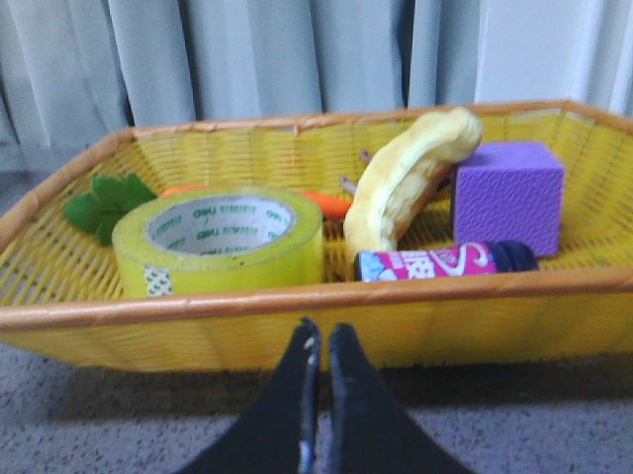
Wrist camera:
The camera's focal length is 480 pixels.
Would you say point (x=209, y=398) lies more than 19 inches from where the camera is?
no
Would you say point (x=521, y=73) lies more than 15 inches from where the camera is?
yes
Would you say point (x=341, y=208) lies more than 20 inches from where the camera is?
no
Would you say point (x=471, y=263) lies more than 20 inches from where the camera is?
no
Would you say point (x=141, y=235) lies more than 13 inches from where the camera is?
no
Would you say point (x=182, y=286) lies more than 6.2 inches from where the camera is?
yes
